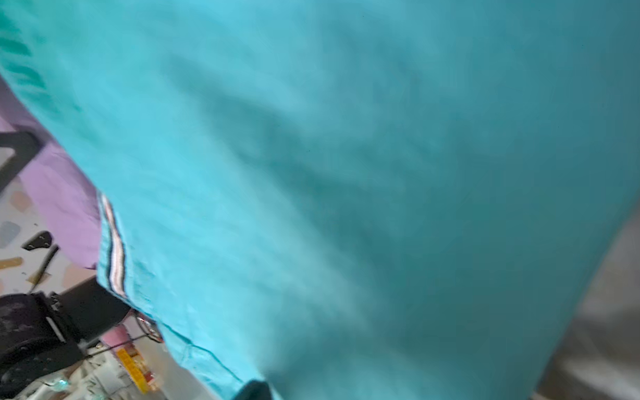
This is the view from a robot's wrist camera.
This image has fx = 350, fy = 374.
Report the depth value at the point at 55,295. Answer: 18.2 inches
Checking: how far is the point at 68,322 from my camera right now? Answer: 17.7 inches
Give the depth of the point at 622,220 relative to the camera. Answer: 2.2 inches
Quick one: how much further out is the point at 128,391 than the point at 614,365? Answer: 53.5 inches
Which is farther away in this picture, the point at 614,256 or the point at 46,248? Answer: the point at 46,248
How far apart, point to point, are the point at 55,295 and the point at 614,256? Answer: 21.4 inches
